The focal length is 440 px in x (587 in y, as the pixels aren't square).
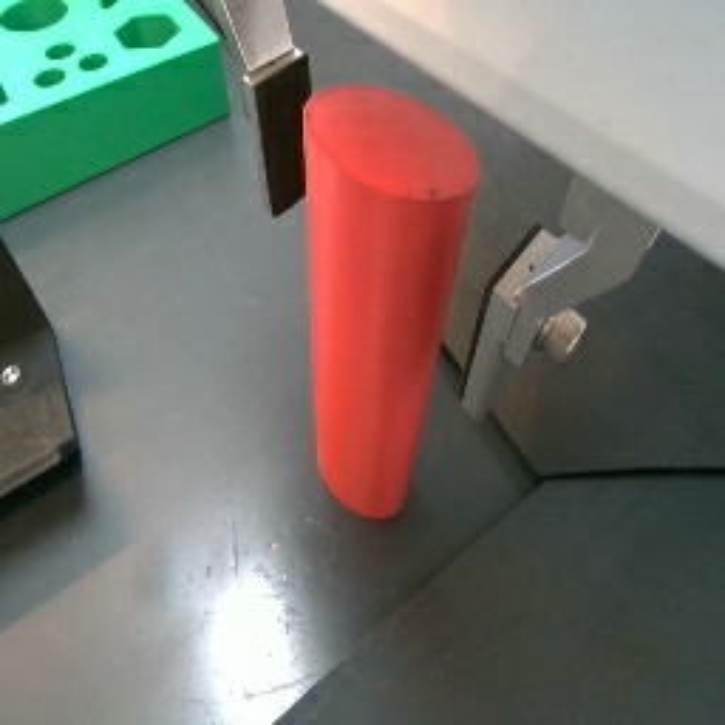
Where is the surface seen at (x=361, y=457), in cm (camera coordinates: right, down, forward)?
(0.3, 3.1, 19.3)

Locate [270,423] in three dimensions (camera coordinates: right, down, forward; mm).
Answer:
(-48, 26, 255)

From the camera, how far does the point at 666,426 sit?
0.657 feet

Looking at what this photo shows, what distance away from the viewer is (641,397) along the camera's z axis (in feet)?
0.680

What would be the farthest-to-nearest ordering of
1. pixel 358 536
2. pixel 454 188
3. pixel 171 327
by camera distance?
pixel 171 327
pixel 358 536
pixel 454 188

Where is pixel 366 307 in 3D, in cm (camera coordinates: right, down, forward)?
(0.4, -1.3, 13.7)

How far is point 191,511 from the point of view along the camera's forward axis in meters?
0.229

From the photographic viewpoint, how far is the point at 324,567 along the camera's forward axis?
219 mm

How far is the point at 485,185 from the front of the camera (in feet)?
0.870

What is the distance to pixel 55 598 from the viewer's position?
0.678ft

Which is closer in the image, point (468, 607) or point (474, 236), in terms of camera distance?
point (468, 607)

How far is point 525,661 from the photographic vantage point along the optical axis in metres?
0.157

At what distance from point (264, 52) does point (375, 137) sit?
38mm

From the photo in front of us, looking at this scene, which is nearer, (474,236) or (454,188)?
(454,188)

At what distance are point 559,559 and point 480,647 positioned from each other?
0.156ft

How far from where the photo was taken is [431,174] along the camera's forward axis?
0.380ft

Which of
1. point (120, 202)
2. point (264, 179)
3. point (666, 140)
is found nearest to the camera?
point (666, 140)

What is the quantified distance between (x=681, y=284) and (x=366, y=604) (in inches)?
7.25

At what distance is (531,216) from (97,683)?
0.275 m

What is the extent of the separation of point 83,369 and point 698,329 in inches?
12.89

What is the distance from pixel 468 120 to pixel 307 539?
212mm

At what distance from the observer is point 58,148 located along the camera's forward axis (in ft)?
1.070

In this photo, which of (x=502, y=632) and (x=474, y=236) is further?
(x=474, y=236)
